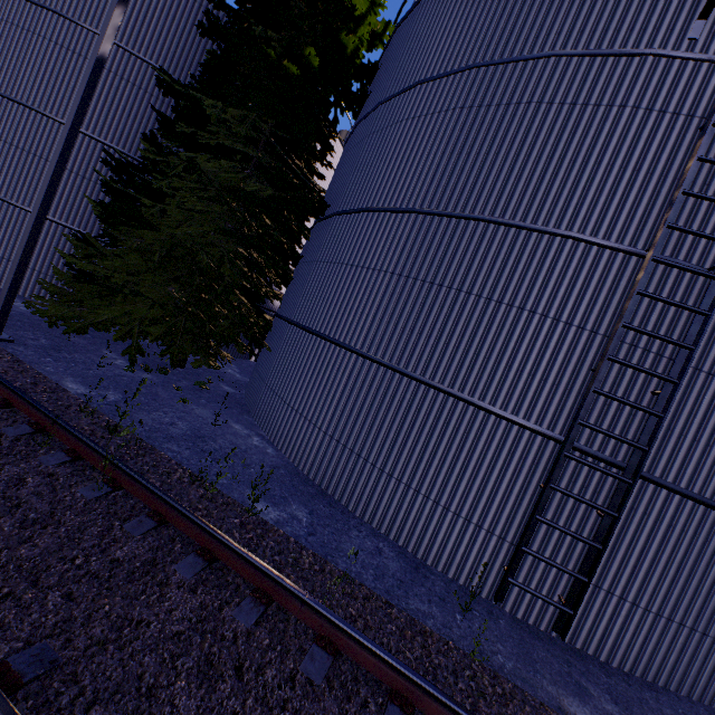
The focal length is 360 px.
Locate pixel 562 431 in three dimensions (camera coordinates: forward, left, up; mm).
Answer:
(5578, -3199, -1159)

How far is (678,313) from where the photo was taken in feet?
17.4

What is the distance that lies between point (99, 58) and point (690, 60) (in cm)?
1084

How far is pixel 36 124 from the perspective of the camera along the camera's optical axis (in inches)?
461

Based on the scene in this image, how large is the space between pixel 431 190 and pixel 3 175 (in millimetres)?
14115

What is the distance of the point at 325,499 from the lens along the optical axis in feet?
22.1

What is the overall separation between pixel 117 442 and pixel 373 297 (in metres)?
5.14

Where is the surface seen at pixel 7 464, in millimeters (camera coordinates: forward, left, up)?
(4039, 3957, -1205)

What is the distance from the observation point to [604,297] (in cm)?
557

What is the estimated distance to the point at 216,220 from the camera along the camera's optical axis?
972 centimetres

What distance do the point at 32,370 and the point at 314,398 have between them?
17.7 ft

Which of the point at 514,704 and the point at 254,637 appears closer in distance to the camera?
the point at 254,637

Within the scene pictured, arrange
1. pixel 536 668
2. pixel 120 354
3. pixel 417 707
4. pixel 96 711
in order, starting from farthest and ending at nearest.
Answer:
pixel 120 354 → pixel 536 668 → pixel 417 707 → pixel 96 711

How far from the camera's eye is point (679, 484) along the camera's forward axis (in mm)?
5254

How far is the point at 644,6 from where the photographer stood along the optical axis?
5.81m

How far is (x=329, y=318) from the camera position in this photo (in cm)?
823

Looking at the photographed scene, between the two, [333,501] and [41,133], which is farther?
[41,133]

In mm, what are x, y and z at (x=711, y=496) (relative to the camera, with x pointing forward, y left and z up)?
(5223, -5166, -2032)

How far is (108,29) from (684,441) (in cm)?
1301

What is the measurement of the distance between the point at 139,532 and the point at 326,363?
4.72 meters

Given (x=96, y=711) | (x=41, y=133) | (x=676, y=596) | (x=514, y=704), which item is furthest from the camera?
(x=41, y=133)

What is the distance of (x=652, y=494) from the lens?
5305 millimetres

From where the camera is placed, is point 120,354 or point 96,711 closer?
point 96,711
